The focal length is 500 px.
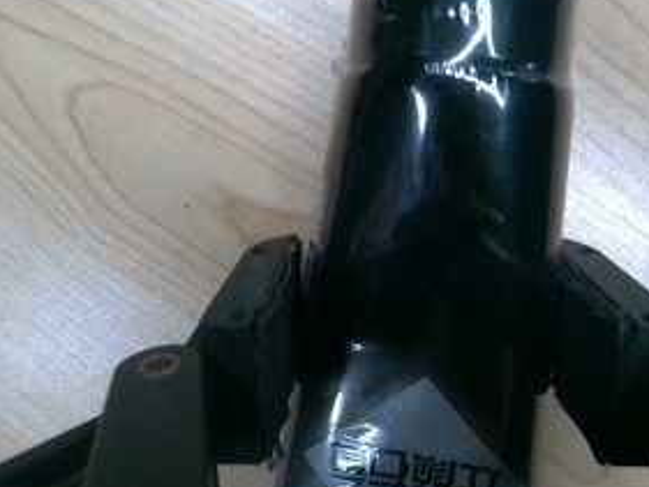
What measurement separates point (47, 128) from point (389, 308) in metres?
0.089

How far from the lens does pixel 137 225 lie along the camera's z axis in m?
0.115

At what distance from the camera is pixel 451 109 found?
0.071 m

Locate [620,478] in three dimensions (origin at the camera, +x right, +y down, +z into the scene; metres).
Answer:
(0.065, 0.052, 0.103)

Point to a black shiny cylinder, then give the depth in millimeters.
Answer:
(451, 165), 72 millimeters

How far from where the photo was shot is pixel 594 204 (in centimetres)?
10.3

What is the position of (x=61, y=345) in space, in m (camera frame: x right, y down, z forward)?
(-0.058, 0.023, 0.118)

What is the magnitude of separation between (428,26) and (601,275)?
4.7 centimetres

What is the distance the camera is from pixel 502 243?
7.3 centimetres

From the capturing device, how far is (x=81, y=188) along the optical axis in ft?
0.382

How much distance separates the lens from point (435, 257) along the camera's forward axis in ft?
0.243

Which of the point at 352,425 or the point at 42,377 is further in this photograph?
the point at 42,377

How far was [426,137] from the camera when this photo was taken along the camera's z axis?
0.236 ft

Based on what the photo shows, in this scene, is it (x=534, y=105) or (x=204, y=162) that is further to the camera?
(x=204, y=162)

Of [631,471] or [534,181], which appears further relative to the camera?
[631,471]

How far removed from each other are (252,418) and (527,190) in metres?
0.053

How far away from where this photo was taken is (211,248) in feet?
0.372
